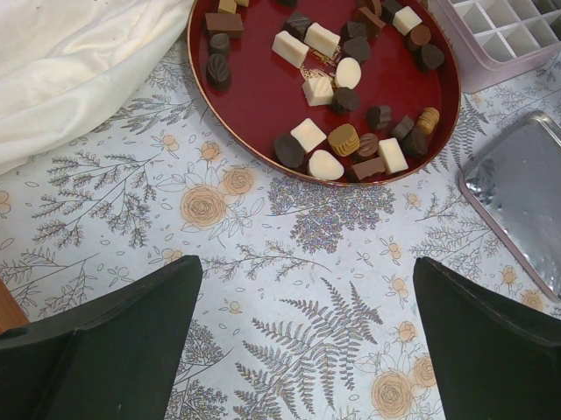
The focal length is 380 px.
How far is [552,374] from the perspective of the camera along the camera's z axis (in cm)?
6.0

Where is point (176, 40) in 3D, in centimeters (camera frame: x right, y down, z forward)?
(-9.8, -16.1, 36.7)

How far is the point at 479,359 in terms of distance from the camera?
87mm

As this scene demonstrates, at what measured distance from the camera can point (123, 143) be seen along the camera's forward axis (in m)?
0.35

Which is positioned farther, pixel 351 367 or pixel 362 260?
pixel 362 260

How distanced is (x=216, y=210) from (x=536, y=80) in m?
0.47

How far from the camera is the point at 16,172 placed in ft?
1.07

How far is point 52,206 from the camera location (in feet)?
1.06

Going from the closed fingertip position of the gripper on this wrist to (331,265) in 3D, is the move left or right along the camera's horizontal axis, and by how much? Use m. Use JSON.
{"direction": "right", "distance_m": 0.037}

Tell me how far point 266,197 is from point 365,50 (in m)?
0.20

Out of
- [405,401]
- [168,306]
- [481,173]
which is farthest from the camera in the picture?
[481,173]

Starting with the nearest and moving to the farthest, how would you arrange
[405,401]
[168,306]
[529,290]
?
[168,306]
[405,401]
[529,290]

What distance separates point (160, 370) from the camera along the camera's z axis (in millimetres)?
113

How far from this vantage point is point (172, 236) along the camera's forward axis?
13.07 inches

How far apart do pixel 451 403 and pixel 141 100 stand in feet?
1.17

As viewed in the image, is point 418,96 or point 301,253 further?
point 418,96

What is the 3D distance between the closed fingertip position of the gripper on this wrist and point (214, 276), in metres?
0.19

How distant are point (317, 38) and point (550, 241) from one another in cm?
34.8

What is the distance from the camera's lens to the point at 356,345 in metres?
0.33

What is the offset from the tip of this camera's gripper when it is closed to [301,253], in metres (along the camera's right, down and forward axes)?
(0.009, 0.020, 0.199)

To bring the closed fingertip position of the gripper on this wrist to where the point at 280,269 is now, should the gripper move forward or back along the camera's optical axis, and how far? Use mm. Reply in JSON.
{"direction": "forward", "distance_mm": 191}

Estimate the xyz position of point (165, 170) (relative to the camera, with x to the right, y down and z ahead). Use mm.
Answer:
(-103, -36, 349)

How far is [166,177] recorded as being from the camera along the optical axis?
1.140 feet

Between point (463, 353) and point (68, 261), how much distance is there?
0.30 metres

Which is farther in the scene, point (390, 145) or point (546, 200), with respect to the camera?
point (546, 200)

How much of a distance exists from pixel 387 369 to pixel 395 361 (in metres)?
0.01

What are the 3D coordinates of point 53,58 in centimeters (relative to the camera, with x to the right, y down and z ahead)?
(-18.1, -12.1, 31.6)
